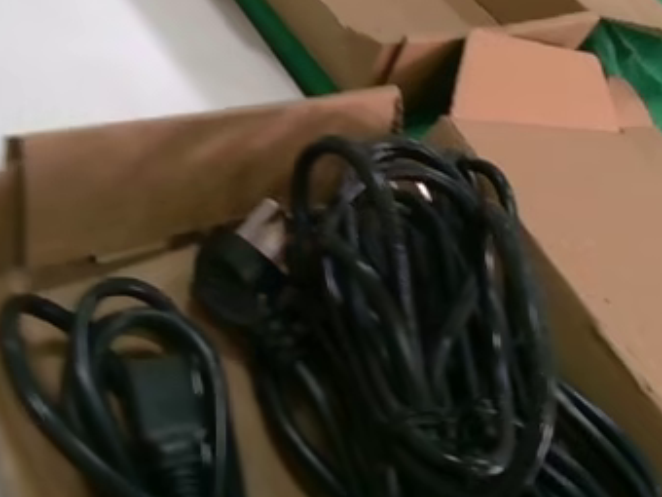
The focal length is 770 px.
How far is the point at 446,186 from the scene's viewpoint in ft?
0.913

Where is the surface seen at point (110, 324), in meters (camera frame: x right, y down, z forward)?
(-0.073, 0.025, 0.257)

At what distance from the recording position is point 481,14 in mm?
517

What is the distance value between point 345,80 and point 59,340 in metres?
0.190

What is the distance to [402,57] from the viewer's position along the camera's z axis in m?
0.370

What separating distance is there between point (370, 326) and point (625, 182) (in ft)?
0.812

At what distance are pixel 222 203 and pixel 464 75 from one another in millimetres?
146

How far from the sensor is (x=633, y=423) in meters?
0.313

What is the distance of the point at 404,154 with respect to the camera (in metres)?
0.286

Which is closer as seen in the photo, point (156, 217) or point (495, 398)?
point (495, 398)

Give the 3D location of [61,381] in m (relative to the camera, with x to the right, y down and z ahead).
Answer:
(-0.086, 0.042, 0.249)

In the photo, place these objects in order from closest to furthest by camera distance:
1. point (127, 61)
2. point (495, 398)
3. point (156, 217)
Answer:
point (495, 398) → point (156, 217) → point (127, 61)

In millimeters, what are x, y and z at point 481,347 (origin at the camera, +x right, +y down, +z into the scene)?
(50, 33, 255)

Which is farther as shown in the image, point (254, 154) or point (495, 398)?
point (254, 154)

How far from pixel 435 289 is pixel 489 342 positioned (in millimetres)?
28

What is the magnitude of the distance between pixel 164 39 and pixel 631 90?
31.4cm

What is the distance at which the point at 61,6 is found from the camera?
37.9 centimetres

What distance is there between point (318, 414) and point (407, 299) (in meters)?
0.054

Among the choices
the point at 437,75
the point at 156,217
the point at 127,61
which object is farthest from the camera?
the point at 437,75

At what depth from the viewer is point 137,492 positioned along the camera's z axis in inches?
8.57

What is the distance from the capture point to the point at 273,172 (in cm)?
31.6

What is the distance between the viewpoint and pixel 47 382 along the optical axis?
258 millimetres

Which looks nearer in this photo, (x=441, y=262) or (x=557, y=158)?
(x=441, y=262)
